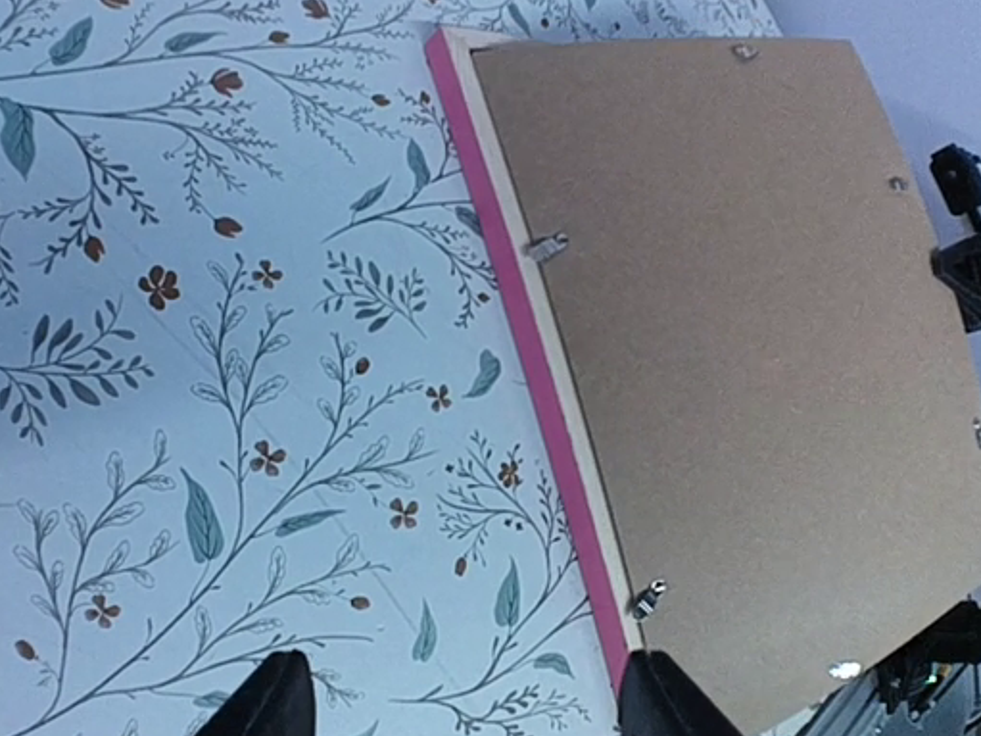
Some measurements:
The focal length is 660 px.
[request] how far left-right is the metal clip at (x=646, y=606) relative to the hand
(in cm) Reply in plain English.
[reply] 8.6 cm to the right.
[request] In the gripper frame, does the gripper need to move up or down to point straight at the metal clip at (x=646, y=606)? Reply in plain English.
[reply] Move down.
